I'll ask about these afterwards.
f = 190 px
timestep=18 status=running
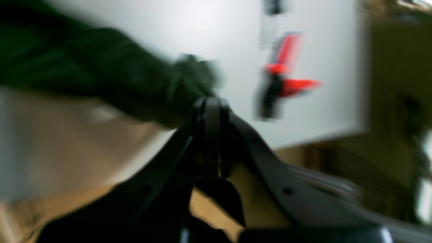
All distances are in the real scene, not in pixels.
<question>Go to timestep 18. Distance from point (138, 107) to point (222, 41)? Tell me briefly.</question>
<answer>0.176 metres</answer>
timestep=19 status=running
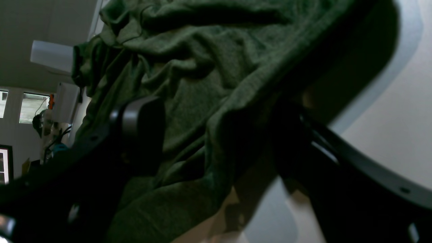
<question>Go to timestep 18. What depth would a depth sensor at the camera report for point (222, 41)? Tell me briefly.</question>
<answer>0.290 metres or so.</answer>
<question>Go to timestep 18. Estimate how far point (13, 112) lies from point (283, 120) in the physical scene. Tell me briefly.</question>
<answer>roughly 0.406 metres</answer>
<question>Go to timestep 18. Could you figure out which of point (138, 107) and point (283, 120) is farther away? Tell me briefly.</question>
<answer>Point (283, 120) sits farther back.</answer>
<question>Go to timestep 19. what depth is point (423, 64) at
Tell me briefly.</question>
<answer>It's roughly 0.078 metres from the lens.</answer>
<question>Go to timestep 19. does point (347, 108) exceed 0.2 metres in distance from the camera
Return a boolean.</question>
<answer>false</answer>
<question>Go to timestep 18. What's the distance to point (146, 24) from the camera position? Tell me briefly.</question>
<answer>Roughly 0.217 metres from the viewpoint.</answer>
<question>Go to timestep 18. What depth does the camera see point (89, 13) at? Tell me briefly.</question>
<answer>The camera is 0.181 metres from point (89, 13).</answer>
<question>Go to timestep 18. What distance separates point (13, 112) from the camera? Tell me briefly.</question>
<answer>Roughly 0.153 metres.</answer>
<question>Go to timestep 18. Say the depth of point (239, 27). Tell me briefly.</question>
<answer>The depth is 0.310 metres.</answer>
